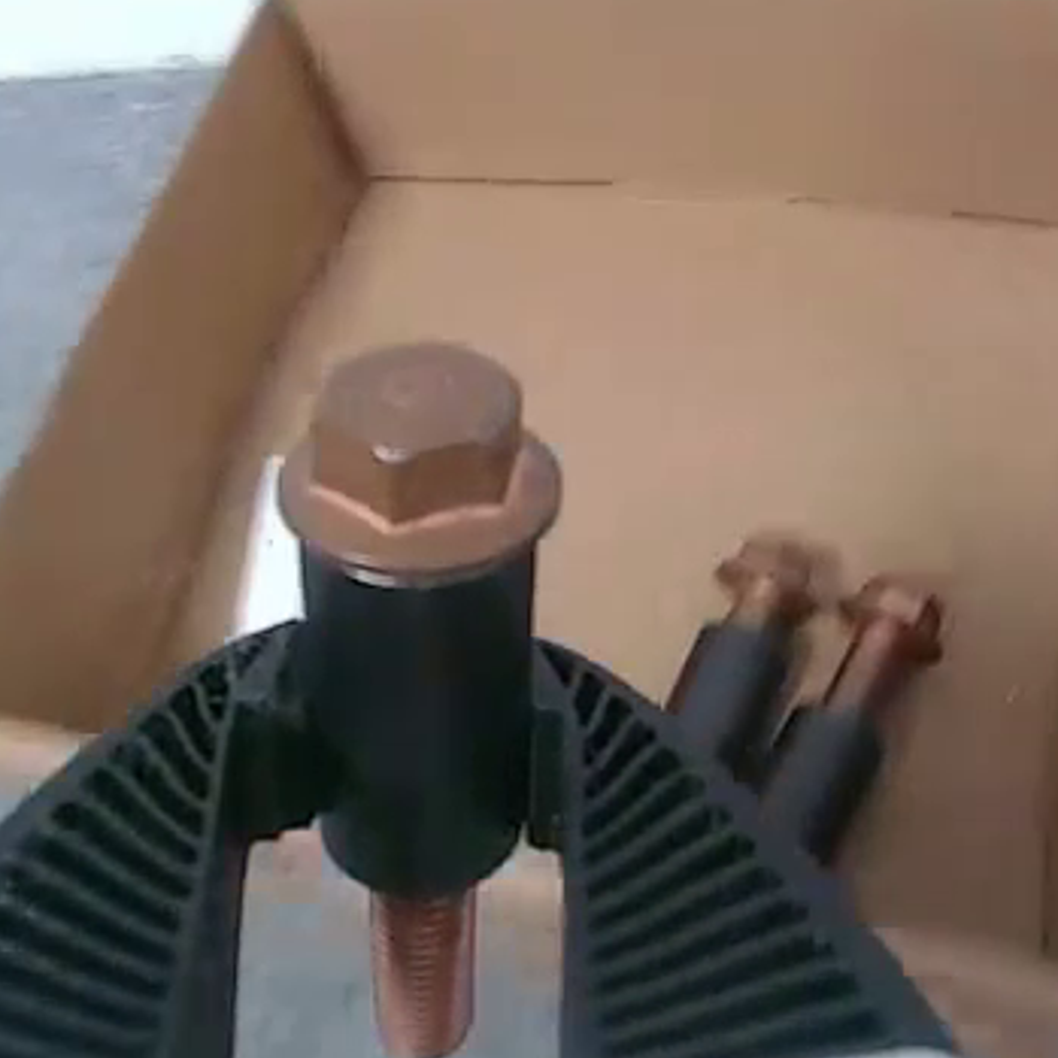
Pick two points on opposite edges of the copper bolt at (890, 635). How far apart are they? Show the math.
Actual size ≈ 2.6 cm
Edge pixels: (872, 712), (904, 580)
Apparent size = √((904 - 872)² + (712 - 580)²) = 136 px
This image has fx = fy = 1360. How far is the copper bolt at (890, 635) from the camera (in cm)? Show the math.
Depth = focal length × actual size / apparent size = 1360 × 2.6 / 136 = 26.0 cm
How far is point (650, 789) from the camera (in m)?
0.107
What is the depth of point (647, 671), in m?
0.278
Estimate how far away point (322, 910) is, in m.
0.267
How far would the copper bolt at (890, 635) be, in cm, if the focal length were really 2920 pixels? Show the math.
Depth = focal length × actual size / apparent size = 2920 × 2.6 / 136 = 55.8 cm
